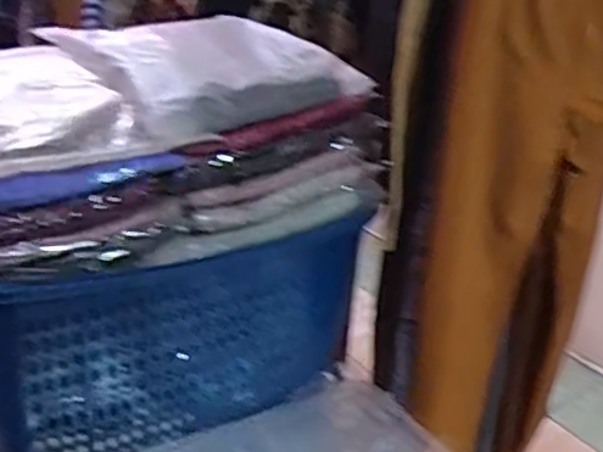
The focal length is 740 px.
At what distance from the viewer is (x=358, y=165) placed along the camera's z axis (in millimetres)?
893

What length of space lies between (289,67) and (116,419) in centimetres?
45.0

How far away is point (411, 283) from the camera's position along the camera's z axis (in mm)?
924

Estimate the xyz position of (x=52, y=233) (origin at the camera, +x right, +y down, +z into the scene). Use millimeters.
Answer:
(-245, 7, 738)

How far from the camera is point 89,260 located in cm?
76.5

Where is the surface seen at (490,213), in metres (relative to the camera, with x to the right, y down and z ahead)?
(0.230, -0.015, 0.889)

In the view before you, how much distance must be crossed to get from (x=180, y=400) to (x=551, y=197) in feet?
1.764

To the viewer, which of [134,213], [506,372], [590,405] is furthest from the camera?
[590,405]

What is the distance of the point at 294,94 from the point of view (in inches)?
32.95

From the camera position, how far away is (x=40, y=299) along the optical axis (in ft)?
2.446

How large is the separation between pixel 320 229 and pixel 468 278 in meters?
0.195

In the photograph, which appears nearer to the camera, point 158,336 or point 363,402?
point 158,336

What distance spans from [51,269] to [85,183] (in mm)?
93

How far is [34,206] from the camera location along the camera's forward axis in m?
0.724

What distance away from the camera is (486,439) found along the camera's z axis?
1186 millimetres

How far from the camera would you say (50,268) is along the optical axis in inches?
29.21

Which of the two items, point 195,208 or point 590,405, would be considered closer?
point 195,208

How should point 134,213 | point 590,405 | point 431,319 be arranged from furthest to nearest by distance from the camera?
point 590,405, point 431,319, point 134,213

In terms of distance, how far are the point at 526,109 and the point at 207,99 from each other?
37.0 cm

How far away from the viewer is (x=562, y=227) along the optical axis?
39.02 inches

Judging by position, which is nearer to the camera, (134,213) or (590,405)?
(134,213)

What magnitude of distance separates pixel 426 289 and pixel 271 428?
0.275 metres

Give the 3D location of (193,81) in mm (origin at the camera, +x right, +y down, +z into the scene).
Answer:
(-115, -153, 791)
